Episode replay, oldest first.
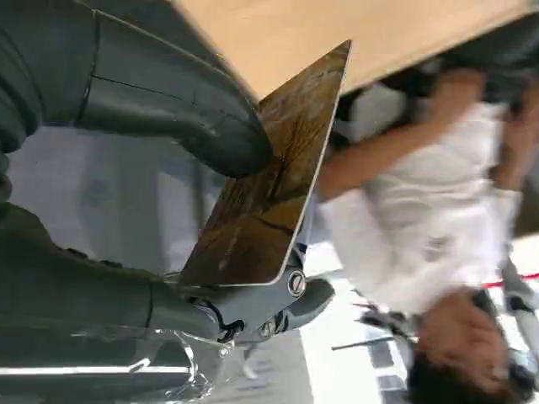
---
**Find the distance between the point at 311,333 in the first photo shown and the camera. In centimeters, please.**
The range from the camera to the point at 311,333 in the first photo shown is 533.9 cm.

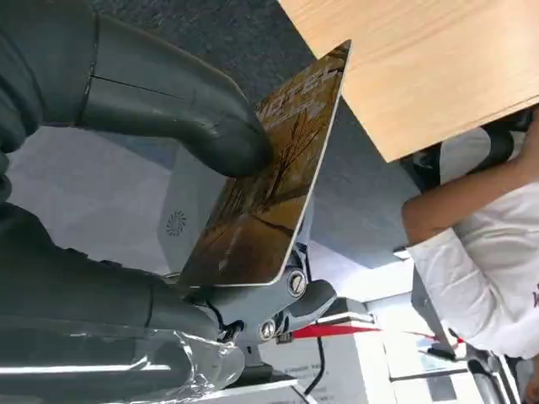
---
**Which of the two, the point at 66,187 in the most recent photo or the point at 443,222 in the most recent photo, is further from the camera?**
Between the point at 443,222 in the most recent photo and the point at 66,187 in the most recent photo, the one that lies farther from the camera is the point at 66,187 in the most recent photo.

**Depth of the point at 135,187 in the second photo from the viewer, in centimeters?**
The camera sees the point at 135,187 in the second photo at a depth of 200.5 cm.

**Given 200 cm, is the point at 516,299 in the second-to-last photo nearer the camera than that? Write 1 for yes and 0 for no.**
1

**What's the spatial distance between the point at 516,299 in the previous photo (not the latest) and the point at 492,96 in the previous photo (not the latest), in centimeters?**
Measured point to point, the point at 516,299 in the previous photo (not the latest) and the point at 492,96 in the previous photo (not the latest) are 95.6 cm apart.

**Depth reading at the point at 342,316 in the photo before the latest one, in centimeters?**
The estimated depth of the point at 342,316 in the photo before the latest one from the camera is 581.2 cm.

